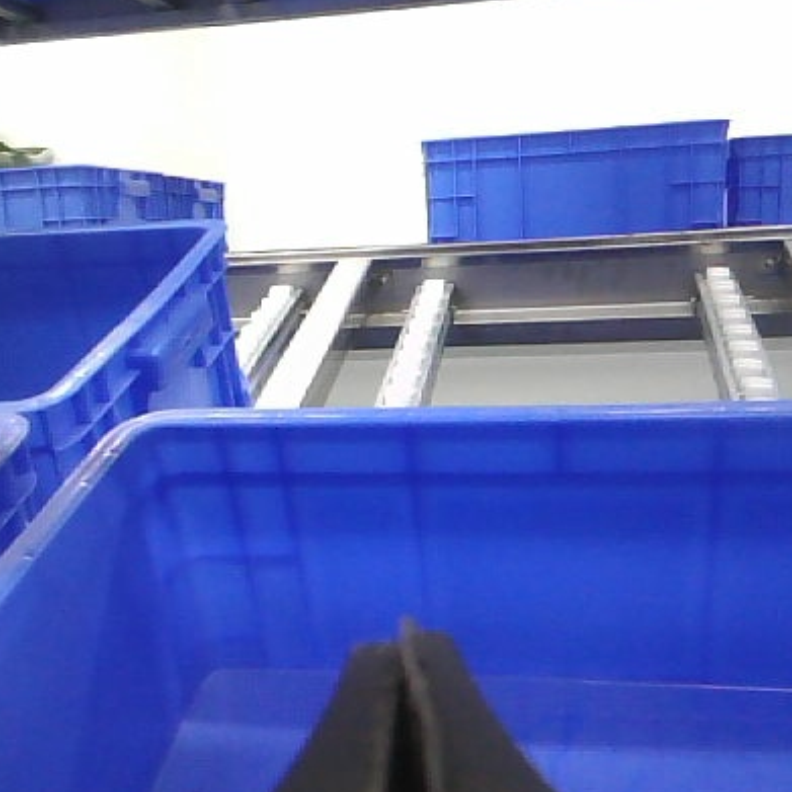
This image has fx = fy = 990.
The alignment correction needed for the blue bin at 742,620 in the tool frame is 0.170 m to the right and 0.183 m down.
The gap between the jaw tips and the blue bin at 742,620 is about 0.414 m.
